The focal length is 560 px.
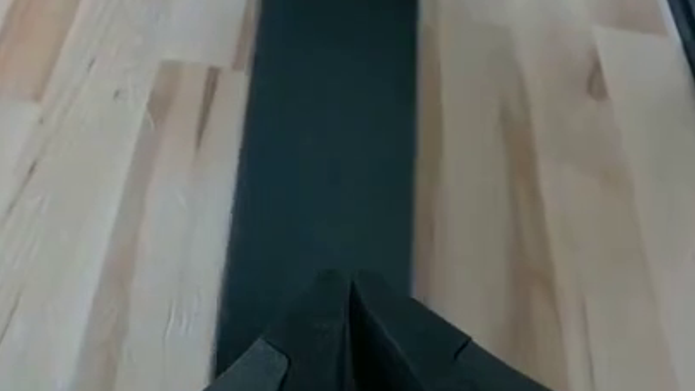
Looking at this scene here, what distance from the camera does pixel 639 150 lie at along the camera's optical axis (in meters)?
0.280

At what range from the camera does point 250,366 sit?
0.066m

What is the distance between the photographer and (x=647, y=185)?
0.271 metres

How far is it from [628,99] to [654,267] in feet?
0.304

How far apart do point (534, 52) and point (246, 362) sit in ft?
0.890

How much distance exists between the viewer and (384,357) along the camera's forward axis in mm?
78

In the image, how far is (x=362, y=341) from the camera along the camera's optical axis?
0.089m

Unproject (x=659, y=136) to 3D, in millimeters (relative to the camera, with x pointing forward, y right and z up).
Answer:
(287, 151, 28)

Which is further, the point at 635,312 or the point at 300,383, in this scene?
the point at 635,312

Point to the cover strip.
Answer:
(329, 107)

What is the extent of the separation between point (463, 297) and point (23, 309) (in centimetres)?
16.2

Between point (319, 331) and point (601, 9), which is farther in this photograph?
point (601, 9)

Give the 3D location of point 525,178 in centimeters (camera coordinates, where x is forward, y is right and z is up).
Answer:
(25.7, 7.8, 0.8)

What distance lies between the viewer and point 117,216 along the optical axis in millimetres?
205

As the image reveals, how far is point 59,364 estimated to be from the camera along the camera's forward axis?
6.92 inches

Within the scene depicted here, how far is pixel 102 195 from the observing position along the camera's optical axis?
208 millimetres

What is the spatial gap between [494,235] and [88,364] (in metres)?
0.164

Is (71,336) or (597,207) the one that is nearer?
(71,336)
